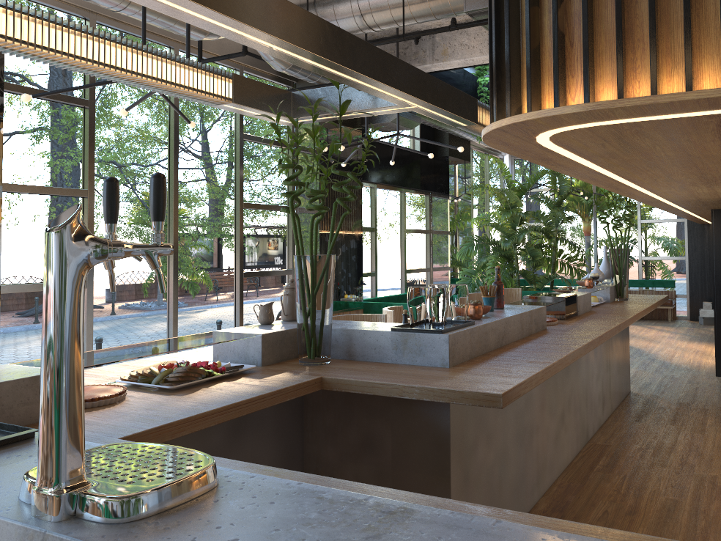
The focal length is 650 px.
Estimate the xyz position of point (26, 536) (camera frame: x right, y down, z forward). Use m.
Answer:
(-0.48, 0.38, 1.03)

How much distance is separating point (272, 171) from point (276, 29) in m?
6.15

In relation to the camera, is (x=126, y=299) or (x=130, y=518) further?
(x=126, y=299)

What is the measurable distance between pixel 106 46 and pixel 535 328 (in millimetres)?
2858

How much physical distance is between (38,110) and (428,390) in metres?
4.69

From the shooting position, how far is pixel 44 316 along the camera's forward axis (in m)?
1.05

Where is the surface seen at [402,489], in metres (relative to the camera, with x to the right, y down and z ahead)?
(0.20, 1.02, 3.13)

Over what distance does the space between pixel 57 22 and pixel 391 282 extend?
339 inches

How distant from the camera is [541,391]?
13.8ft

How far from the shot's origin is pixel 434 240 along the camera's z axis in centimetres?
1191

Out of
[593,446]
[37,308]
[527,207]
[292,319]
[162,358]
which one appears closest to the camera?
[162,358]

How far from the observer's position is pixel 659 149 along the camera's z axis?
279cm

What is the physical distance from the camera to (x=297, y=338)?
11.1 ft

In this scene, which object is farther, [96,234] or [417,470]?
[96,234]

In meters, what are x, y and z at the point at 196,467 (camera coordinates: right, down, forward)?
(-0.27, 0.33, 1.15)

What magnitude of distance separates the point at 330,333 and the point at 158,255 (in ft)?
6.74

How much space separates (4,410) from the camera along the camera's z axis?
2.16 metres

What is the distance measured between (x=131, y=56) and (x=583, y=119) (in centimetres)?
182

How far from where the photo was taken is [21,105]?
559 centimetres

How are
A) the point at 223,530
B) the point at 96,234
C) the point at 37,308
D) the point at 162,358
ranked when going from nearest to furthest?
the point at 223,530, the point at 162,358, the point at 37,308, the point at 96,234

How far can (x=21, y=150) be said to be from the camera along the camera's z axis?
5.60m

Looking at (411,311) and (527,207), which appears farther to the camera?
(527,207)

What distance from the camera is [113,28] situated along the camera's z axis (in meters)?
6.28
